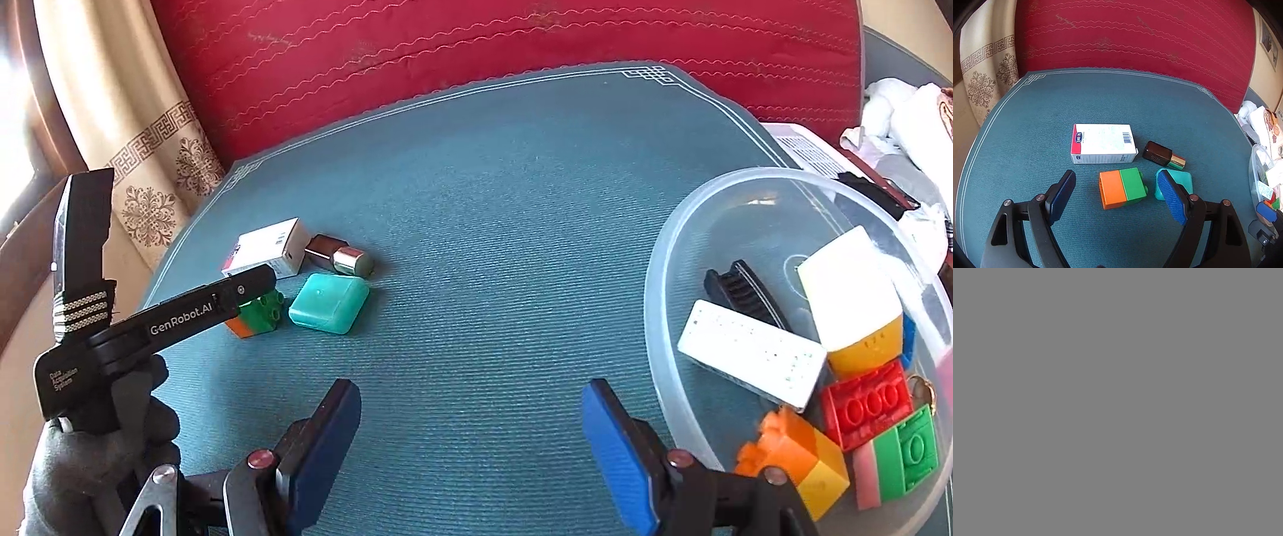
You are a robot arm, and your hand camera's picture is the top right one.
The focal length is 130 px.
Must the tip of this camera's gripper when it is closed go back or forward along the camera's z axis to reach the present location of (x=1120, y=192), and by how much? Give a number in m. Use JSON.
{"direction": "back", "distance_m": 0.028}

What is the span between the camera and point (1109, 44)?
0.385 metres

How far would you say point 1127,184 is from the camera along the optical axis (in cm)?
10.8

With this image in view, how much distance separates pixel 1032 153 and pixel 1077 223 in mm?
110

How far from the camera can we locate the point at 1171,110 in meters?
0.254

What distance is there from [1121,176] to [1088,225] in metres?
0.062

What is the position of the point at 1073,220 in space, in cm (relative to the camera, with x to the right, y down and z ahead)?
(-4.2, 8.3, 10.3)

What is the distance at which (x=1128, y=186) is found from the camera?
0.351 ft

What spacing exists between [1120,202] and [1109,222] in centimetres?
3.4

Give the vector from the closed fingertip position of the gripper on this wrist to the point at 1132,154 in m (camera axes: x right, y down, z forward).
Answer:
(0.019, -0.016, 0.011)

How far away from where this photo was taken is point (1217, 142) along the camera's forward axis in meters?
0.207

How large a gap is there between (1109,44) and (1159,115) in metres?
0.364

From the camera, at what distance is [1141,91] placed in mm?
294

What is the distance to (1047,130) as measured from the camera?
0.581ft

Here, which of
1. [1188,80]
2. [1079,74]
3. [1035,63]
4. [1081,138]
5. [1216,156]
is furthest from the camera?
[1188,80]

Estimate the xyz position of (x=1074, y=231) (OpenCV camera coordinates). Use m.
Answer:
(-0.041, 0.092, 0.095)

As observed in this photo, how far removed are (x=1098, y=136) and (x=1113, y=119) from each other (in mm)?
73

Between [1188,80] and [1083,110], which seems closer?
[1083,110]

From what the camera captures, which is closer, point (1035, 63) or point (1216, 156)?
point (1216, 156)

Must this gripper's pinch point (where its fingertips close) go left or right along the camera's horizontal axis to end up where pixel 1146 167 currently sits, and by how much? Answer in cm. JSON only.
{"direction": "right", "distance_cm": 4.0}

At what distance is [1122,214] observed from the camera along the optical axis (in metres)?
0.114

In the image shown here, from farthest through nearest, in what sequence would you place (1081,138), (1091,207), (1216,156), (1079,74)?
(1079,74), (1216,156), (1081,138), (1091,207)

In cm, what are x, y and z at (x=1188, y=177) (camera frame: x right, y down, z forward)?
(9.2, 5.0, 13.4)

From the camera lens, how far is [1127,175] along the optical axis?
0.375 ft

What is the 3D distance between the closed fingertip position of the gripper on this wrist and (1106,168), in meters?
0.022

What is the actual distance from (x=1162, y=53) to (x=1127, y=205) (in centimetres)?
56.1

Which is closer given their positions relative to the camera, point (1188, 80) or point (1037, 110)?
point (1037, 110)
